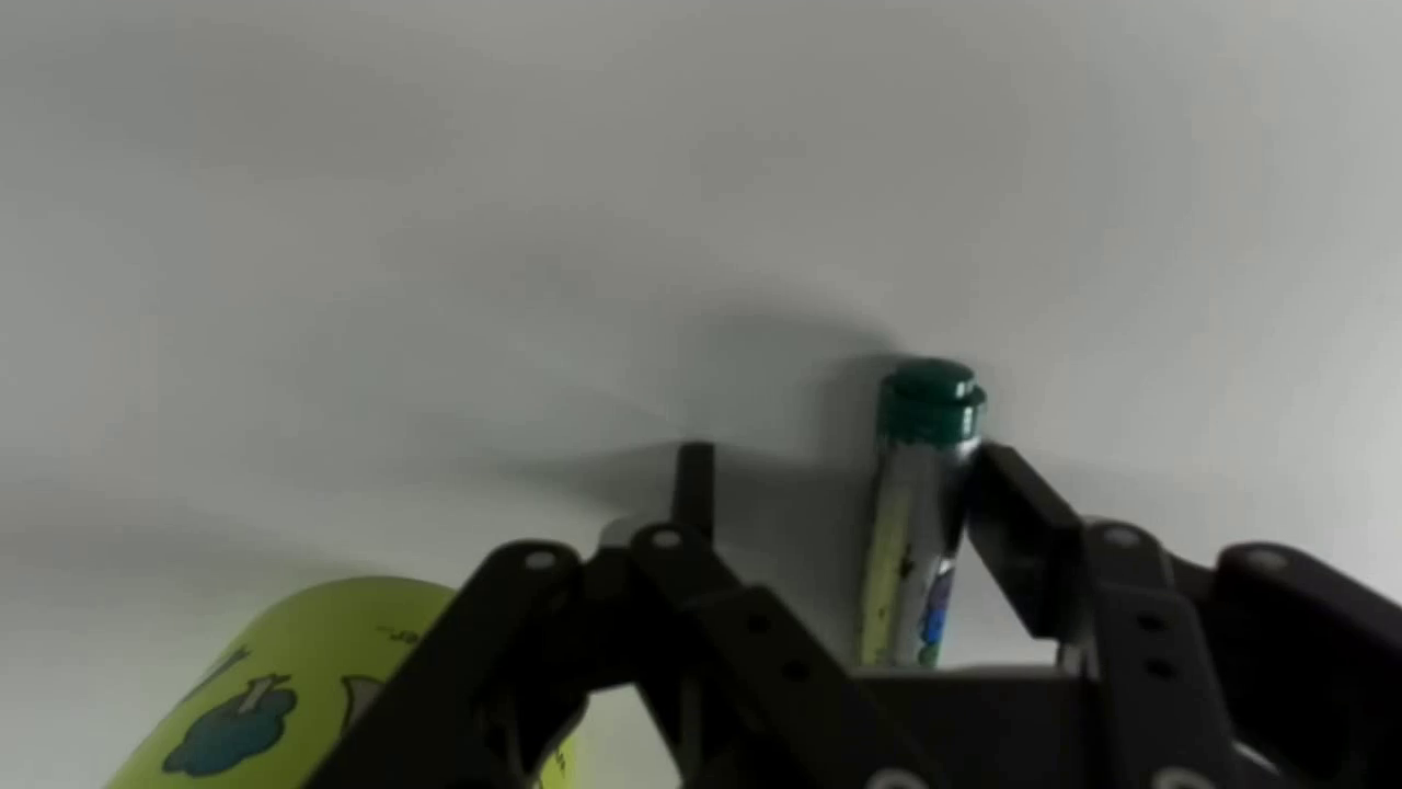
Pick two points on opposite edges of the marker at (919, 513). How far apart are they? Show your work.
Real size ≈ 1.8 cm
Opposite edges: (873, 509), (962, 517)
Size in the image = √((962 − 873)² + (517 − 509)²) = 89 px
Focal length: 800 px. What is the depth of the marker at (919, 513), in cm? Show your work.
Depth = focal length × real size ÷ size in the image = 800 × 1.8 ÷ 89 = 16.2 cm
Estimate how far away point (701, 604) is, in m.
0.100
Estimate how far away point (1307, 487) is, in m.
0.172
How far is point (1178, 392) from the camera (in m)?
0.163
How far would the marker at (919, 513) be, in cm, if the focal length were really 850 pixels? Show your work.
Depth = focal length × real size ÷ size in the image = 850 × 1.8 ÷ 89 = 17.2 cm
